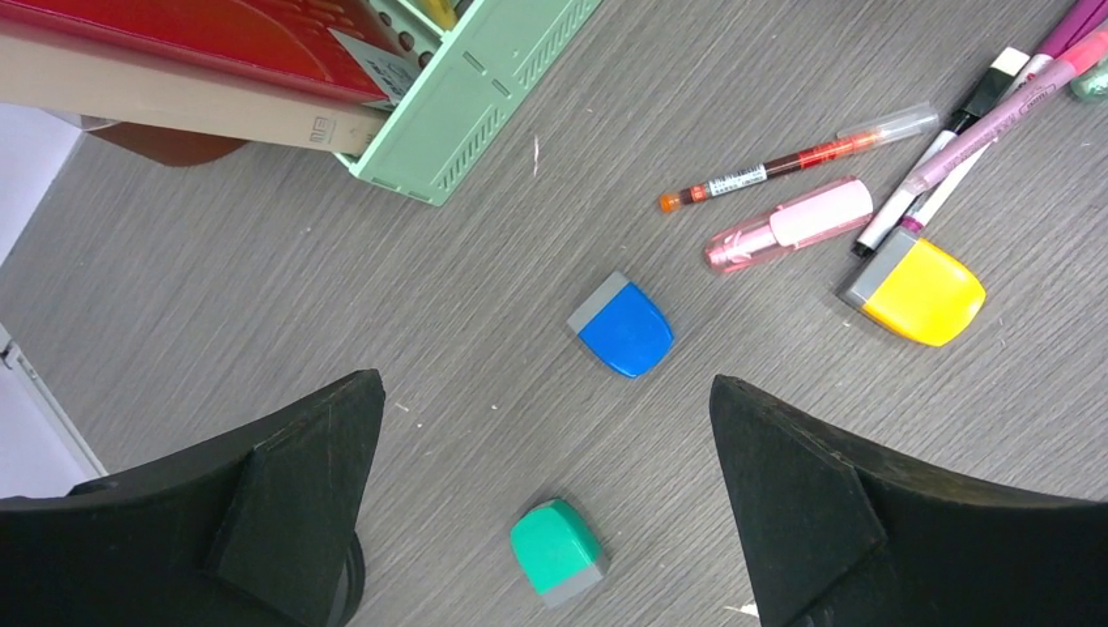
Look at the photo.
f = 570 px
Determine whether the green eraser at (555, 545) is wider than 2 centimeters. Answer yes or no. Yes
What's the minimum gripper opening that fits around the pink pen at (817, 216)? Measure in centimetres. Tell me briefly. Best guess: 2.5 centimeters.
Estimate depth: the blue eraser at (617, 320). Measure in centimetres. Answer in a sentence. The depth is 31.4 centimeters.
Can you tell how far the pink pen at (817, 216) is from the camera? Measure in centimetres. Tell me briefly. Roughly 29.1 centimeters.
Please work out how wide the blue eraser at (617, 320) is. Measure in centimetres. Tell me briefly. Looks like 5.3 centimeters.
How long would a straight line from the blue eraser at (617, 320) to the green eraser at (555, 545) be? Measure in centimetres. Tell me briefly. Approximately 13.4 centimeters.
